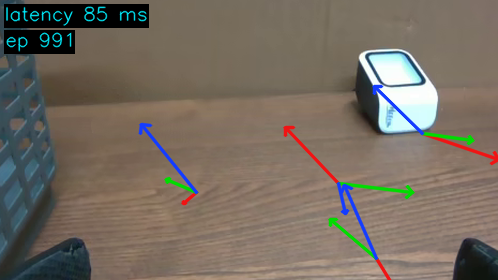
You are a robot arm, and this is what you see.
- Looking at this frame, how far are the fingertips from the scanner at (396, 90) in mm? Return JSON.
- {"value_mm": 446}
